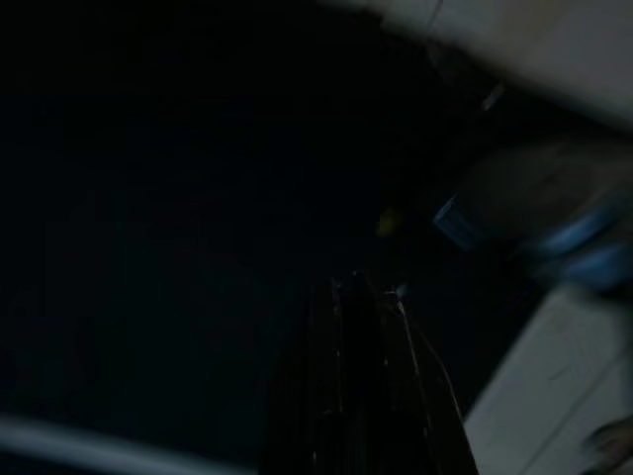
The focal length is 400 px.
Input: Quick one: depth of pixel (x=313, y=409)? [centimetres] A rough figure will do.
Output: About 7 cm
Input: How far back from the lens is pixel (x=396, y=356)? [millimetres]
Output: About 73 mm
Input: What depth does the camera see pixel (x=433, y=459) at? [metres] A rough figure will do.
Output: About 0.06 m
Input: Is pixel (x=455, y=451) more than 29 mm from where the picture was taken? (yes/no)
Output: Yes
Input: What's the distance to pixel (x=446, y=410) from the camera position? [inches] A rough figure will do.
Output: About 3 in
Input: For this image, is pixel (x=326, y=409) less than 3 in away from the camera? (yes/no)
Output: Yes
